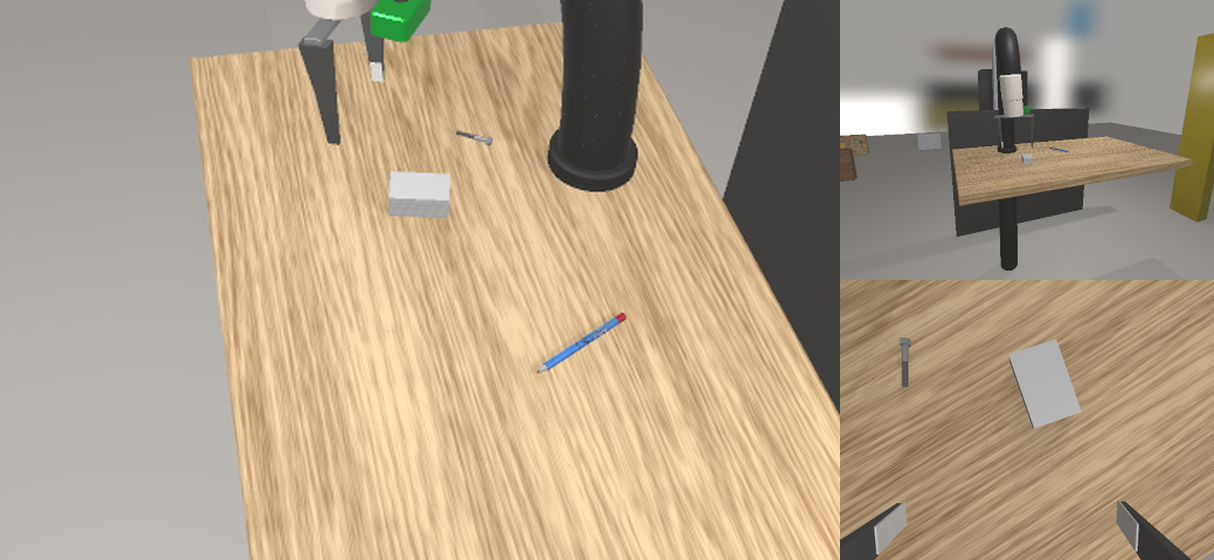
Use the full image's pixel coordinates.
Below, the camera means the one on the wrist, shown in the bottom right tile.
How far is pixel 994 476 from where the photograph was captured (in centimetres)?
18.8

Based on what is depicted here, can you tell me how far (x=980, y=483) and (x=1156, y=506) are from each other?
15.3cm

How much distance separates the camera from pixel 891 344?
187 mm

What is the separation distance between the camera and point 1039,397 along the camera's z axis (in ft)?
0.55

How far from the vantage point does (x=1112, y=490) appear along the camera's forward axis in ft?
0.62

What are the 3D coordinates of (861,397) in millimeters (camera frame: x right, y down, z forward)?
(-133, -18, 186)

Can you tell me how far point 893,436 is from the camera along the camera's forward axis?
7.32 inches

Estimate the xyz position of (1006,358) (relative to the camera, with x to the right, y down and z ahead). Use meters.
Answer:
(-0.017, -0.052, 0.190)

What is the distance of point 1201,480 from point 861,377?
0.988 ft

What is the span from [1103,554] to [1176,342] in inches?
7.71

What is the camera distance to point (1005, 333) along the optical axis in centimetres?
19.0

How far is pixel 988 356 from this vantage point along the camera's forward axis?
0.621 feet

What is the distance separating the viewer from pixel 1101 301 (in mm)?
193
